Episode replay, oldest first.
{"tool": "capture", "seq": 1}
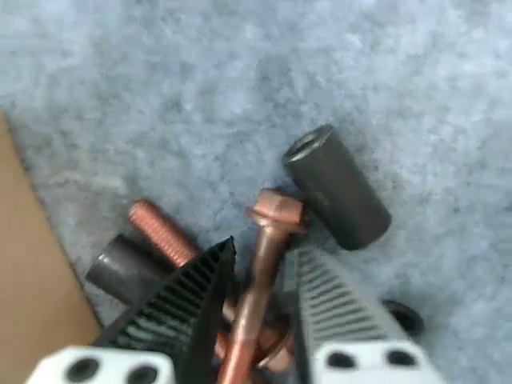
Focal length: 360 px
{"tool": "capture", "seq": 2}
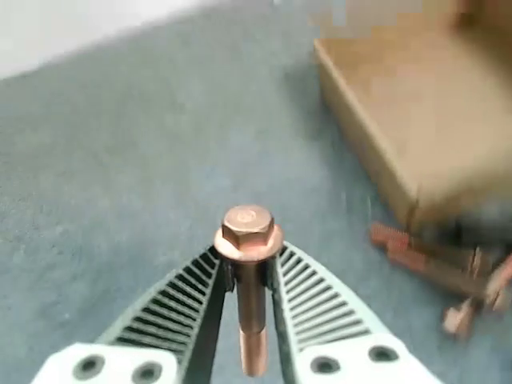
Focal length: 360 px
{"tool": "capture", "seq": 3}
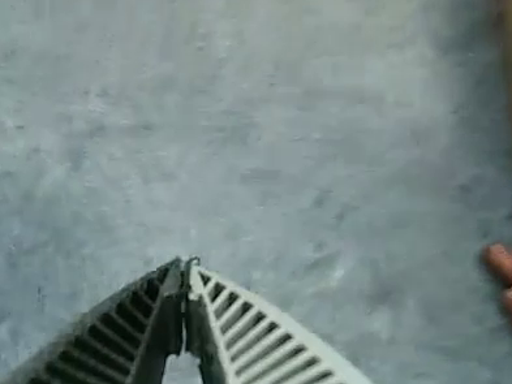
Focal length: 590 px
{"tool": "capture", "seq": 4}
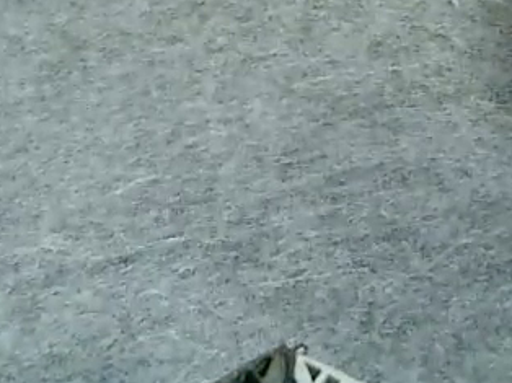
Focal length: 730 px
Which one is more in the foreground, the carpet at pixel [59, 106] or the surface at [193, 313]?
The surface at [193, 313]
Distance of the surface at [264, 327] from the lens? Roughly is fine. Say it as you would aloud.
Two hundred three millimetres
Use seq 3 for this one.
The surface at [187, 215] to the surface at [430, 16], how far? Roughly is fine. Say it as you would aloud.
One hundred forty-six millimetres
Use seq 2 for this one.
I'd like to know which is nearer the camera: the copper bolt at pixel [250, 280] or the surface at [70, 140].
The copper bolt at pixel [250, 280]
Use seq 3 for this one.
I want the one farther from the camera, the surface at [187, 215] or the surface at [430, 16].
The surface at [430, 16]
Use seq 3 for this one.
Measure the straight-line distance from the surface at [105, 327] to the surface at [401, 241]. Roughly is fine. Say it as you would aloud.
One hundred forty-four millimetres
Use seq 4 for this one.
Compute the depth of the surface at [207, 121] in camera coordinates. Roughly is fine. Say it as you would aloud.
Two hundred fifty-one millimetres
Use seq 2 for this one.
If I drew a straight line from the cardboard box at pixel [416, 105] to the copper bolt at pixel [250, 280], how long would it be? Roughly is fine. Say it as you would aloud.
Two hundred forty-two millimetres
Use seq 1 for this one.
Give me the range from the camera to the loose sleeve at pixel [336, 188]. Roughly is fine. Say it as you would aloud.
Ninety-eight millimetres
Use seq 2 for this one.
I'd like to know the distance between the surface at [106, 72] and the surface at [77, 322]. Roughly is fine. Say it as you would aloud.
Two hundred sixty-nine millimetres
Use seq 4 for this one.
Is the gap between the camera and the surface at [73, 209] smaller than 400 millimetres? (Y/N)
Y
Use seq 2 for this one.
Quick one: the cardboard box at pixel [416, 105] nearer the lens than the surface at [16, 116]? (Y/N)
Y
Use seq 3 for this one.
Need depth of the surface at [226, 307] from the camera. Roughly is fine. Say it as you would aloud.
One hundred fourteen millimetres
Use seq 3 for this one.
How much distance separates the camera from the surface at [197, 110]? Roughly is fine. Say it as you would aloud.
Two hundred forty millimetres
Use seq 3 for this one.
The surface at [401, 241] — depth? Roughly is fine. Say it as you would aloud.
Two hundred twenty-three millimetres
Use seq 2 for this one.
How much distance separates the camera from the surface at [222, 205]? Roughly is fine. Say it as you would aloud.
Two hundred ninety-eight millimetres
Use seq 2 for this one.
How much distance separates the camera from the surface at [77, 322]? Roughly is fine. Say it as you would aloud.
Two hundred eighty-one millimetres
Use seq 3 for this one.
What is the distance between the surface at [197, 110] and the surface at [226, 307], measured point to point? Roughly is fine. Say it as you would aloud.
One hundred thirty-nine millimetres
